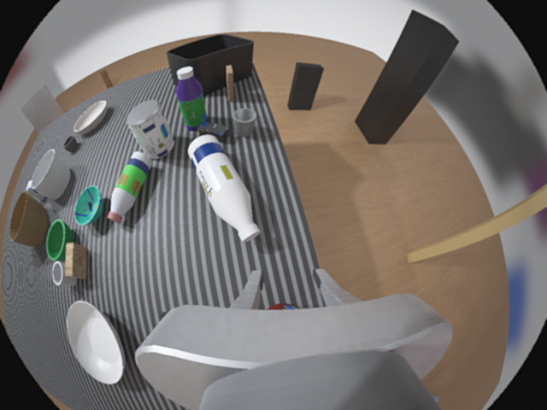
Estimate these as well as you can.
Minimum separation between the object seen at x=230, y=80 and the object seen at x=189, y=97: 8.2 cm
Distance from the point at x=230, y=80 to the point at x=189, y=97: 13.3 cm
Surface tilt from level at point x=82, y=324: 35°
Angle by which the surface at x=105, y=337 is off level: 0°
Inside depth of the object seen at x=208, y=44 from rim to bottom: 11.8 cm
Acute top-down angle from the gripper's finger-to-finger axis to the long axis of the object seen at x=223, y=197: 59°
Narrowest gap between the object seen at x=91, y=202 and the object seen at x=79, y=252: 3.9 cm
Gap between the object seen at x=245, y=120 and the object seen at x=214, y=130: 1.3 cm
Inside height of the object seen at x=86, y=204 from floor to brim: 3.4 cm
